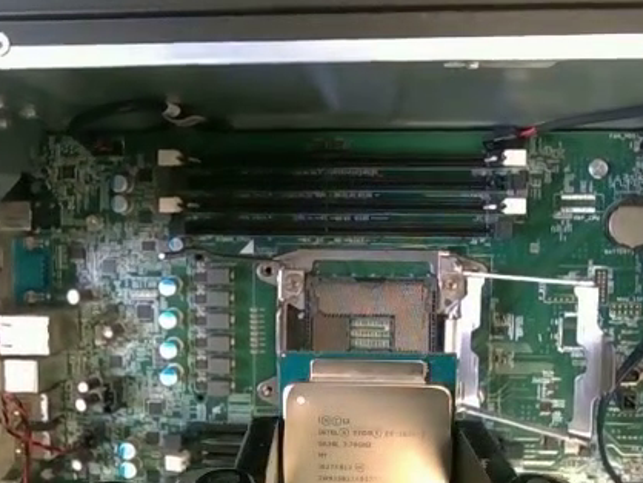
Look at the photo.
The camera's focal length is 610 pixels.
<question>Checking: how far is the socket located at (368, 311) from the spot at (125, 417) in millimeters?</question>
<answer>~129 millimeters</answer>
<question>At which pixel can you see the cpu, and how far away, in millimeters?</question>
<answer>(365, 457), 139 millimeters</answer>
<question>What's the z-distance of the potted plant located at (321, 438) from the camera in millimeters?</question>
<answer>Can't see any potted plant</answer>
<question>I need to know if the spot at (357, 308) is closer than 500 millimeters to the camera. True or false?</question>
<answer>True</answer>
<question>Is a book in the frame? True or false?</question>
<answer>False</answer>
